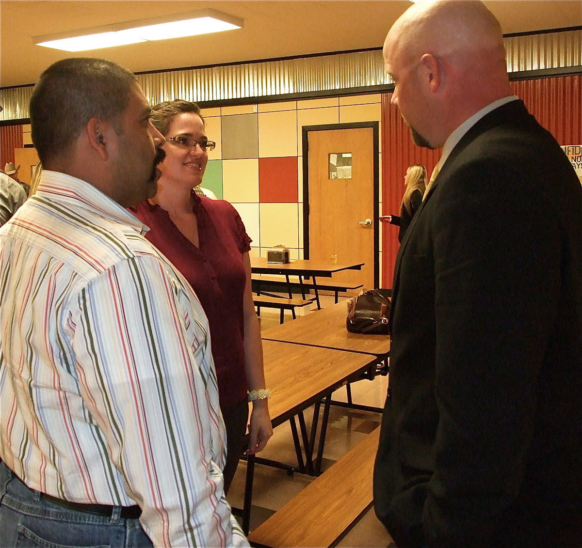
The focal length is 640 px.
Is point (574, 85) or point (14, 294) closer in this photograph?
point (14, 294)

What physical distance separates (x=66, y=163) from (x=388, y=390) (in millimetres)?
748

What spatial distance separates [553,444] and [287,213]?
849 centimetres

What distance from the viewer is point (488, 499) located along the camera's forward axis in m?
1.02

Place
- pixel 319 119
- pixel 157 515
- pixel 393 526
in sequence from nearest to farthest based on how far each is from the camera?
pixel 157 515, pixel 393 526, pixel 319 119

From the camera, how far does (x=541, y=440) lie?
42.8 inches

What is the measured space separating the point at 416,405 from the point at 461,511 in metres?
0.20

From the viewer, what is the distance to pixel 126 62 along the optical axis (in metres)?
9.33

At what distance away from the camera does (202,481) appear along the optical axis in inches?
36.6

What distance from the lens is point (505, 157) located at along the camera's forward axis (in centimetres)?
103

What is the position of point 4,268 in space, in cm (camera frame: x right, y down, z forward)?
(-48, -1, 107)

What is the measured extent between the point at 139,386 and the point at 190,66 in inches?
376

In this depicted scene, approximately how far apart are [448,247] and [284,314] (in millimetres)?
7190

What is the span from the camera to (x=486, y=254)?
1.01m

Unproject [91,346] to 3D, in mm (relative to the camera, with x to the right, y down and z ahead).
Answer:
(-280, 101, 896)

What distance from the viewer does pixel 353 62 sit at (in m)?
8.60

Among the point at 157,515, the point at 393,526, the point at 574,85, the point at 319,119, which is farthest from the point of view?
the point at 319,119

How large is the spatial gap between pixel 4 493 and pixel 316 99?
8386mm

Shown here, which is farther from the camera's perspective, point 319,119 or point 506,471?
point 319,119

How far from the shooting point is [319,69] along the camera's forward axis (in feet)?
29.0

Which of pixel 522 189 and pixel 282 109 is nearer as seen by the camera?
pixel 522 189

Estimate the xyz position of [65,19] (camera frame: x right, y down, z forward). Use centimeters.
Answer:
(-233, -262, 658)

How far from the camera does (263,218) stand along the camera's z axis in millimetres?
9711
